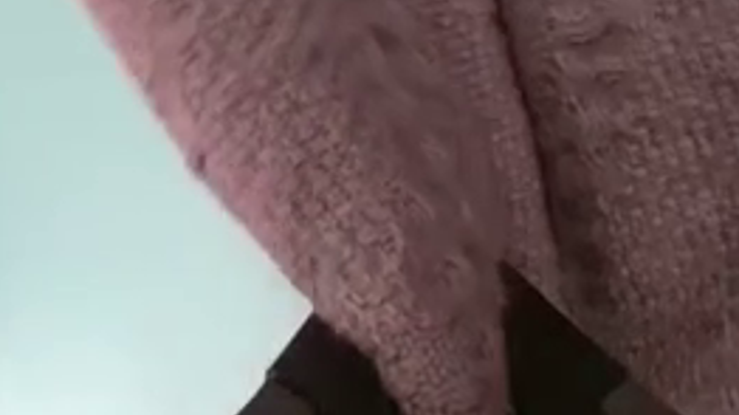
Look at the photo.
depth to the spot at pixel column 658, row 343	12.2 cm
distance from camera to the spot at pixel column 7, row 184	25.0 cm
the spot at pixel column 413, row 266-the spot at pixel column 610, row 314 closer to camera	the spot at pixel column 413, row 266
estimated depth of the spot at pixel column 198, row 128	10.6 cm
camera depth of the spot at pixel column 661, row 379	12.4 cm
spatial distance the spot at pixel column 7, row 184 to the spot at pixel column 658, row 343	19.0 cm
